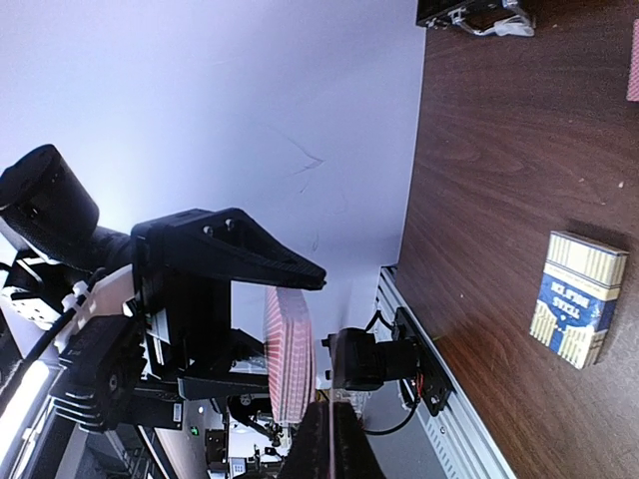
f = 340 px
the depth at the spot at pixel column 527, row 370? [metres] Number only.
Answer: 0.265
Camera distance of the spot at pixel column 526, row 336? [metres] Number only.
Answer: 0.272
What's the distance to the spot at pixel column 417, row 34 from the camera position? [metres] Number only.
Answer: 0.482
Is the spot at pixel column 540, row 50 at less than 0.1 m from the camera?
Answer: No
